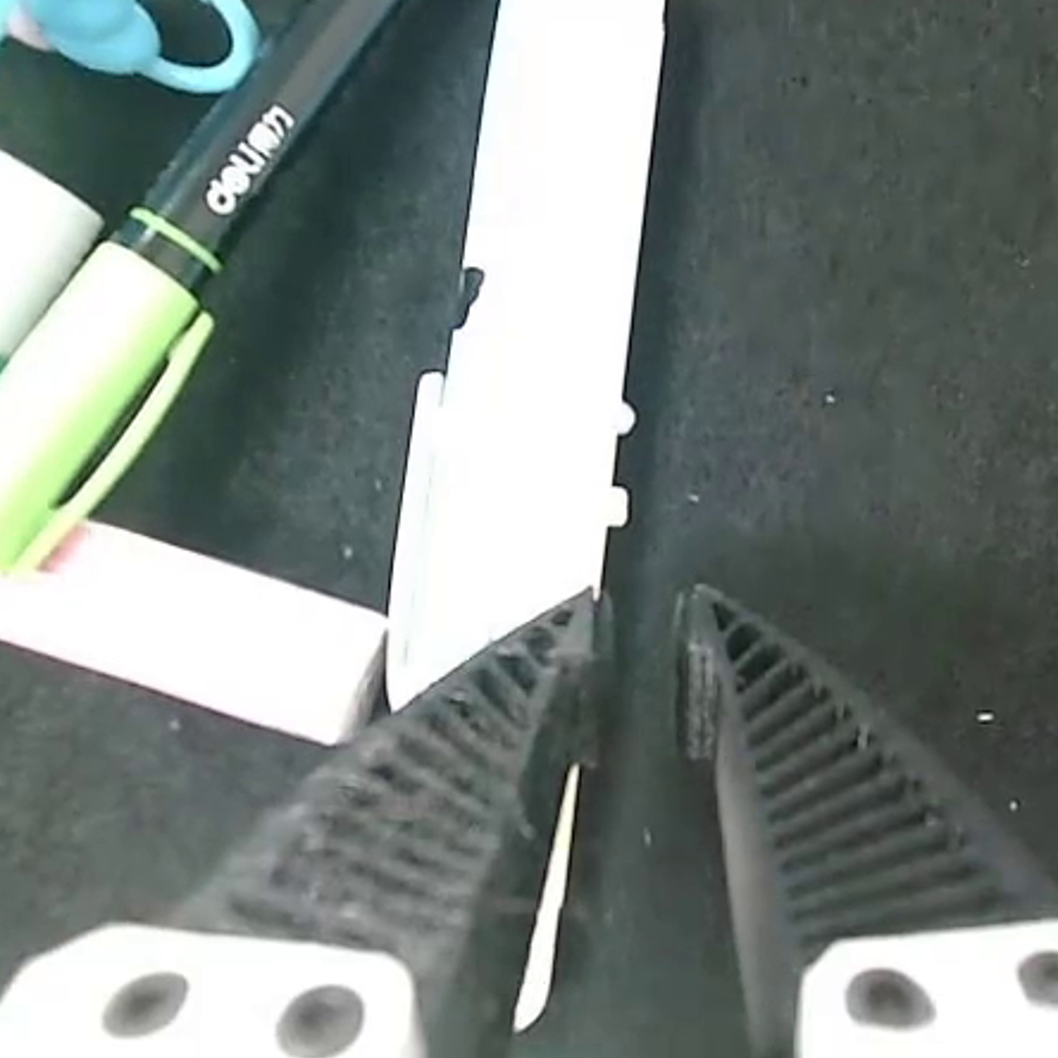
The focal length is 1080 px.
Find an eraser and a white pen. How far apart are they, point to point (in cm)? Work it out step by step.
Eraser: at (165, 635), depth ~ 12.5 cm
White pen: at (542, 322), depth ~ 14.0 cm
Difference in the image plane ~ 5.6 cm
Depth difference = 14.0 - 12.5 = 1.5 cm
Total distance = sqrt(difference in the image plane**2 + depth difference**2) = sqrt(5.6**2 + 1.5**2) = 5.8 cm
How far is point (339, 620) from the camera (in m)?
0.13
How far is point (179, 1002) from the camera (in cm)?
7.3
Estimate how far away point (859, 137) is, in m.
0.15
